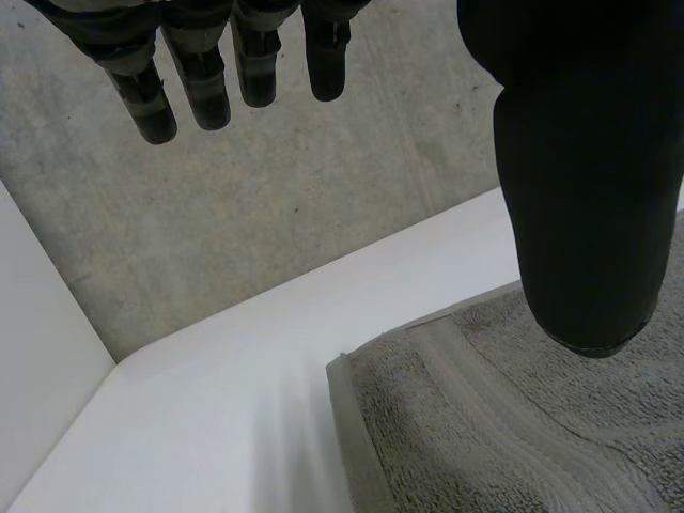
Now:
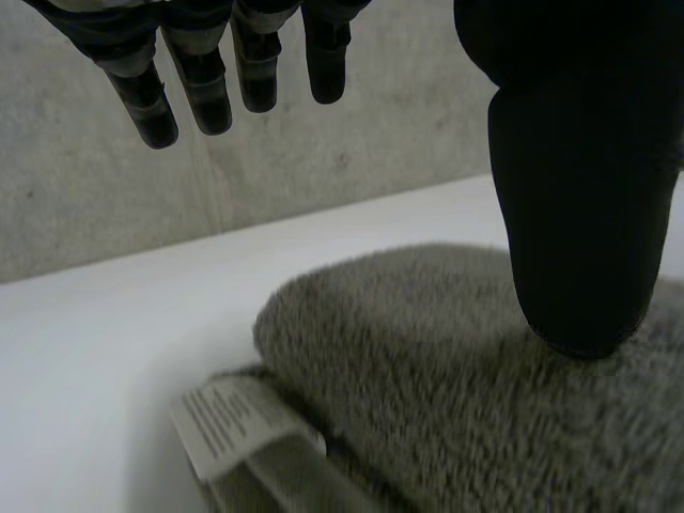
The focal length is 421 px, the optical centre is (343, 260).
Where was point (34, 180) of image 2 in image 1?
[297, 198]
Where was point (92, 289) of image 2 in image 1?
[363, 271]
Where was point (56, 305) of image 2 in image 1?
[346, 285]
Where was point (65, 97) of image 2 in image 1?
[310, 129]
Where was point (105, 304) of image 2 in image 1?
[386, 278]
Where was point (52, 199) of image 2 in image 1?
[310, 210]
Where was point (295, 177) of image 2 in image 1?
[491, 152]
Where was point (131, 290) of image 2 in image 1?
[398, 265]
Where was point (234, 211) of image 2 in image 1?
[443, 192]
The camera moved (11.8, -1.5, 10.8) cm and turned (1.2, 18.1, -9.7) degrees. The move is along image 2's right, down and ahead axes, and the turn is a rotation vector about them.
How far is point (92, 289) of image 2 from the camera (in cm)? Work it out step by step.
Match in image 1: (363, 271)
Lens distortion: small
With the camera's turn undone = (363, 271) rotated by (-1.2, -18.1, 9.7) degrees = (225, 272)
Parallax in x = 225 - 92 = 133 px
Pixels from centre = 225 - 343 = -118 px
Depth = (focal length * move right - pixels from centre * move ahead) / parallax = (421 * 11.8 - (-118) * 10.8) / 133 = (4967.8 - (-1274.4)) / 133 = 6242.2 / 133 = 46.9 cm
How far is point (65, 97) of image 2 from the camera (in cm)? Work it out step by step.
Match in image 1: (310, 129)
Lens distortion: small
With the camera's turn undone = (310, 129) rotated by (-1.2, -18.1, 9.7) degrees = (194, 114)
Parallax in x = 194 - 65 = 129 px
Pixels from centre = 194 - 343 = -149 px
Depth = (focal length * move right - pixels from centre * move ahead) / parallax = (421 * 11.8 - (-149) * 10.8) / 129 = (4967.8 - (-1609.2)) / 129 = 6577 / 129 = 51.0 cm
